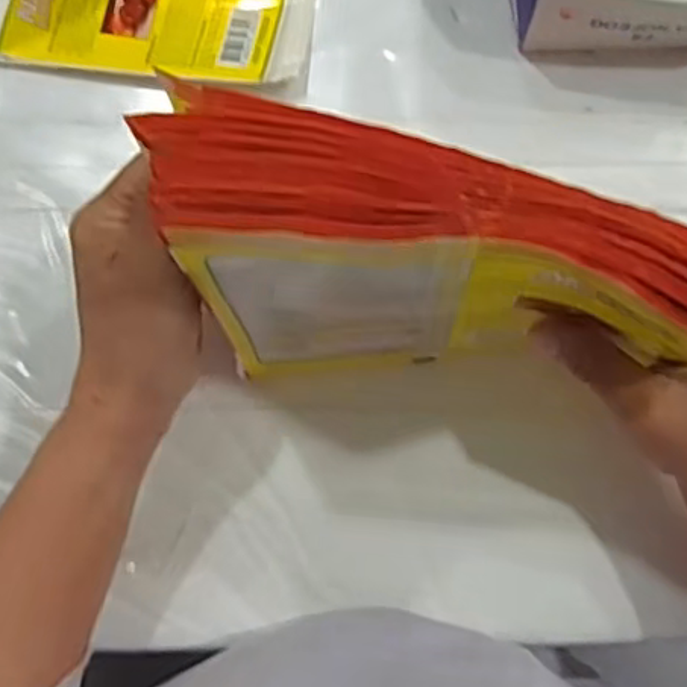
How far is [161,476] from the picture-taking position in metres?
0.403

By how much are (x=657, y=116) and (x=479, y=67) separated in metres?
0.091

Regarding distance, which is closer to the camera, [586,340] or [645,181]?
[586,340]

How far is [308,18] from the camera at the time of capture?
0.434m

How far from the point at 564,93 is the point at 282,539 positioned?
25.4 centimetres

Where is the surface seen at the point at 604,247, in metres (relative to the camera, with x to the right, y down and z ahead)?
(0.070, -0.026, 0.229)

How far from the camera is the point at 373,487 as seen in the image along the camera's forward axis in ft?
1.292

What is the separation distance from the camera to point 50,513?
0.321 m

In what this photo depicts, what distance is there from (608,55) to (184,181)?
0.913 ft

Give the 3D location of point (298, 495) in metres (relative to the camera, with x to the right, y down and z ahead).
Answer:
(-0.020, 0.067, 0.400)

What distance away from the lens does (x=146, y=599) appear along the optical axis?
0.392 meters

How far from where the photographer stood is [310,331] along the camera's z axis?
38.0 cm

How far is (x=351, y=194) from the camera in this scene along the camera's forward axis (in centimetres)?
23.5

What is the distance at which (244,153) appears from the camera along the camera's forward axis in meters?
0.236

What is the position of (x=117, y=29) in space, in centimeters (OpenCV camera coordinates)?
(-11.6, -16.3, 43.7)

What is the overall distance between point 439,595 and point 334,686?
87 mm

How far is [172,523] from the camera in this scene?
399 millimetres

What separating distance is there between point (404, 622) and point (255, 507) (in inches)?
3.25

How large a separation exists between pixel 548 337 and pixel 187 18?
0.830 ft
